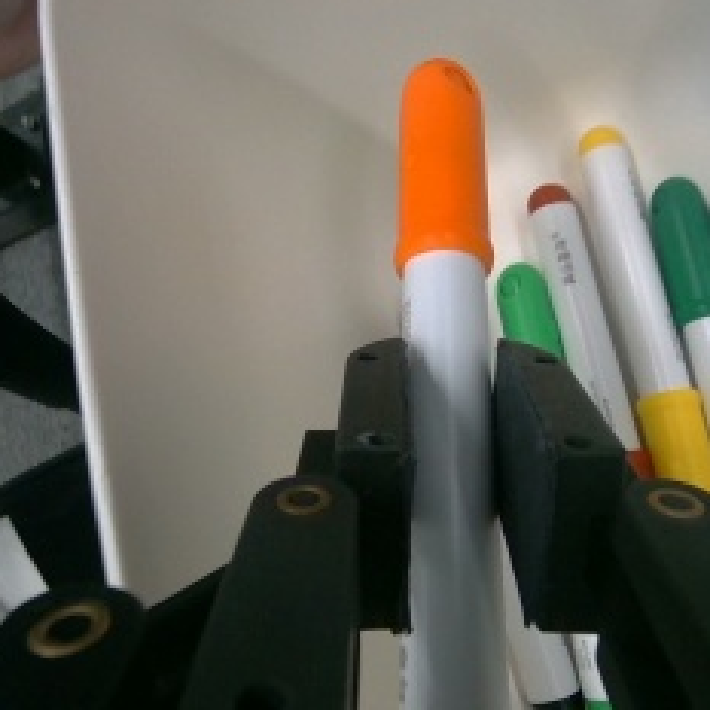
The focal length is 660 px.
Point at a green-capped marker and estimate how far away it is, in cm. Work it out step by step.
Pixel: (528, 324)
Opposite edges: (500, 320), (551, 307)
Apparent span = √((551 − 500)² + (320 − 307)²) = 53 px
Real span ≈ 1.6 cm
Depth = focal length × real span / apparent span = 660 × 1.6 / 53 = 19.9 cm
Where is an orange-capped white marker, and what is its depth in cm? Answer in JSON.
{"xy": [452, 668], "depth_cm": 8.3}
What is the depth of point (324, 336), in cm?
17.8
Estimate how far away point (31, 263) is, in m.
1.233
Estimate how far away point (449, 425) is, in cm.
9.5
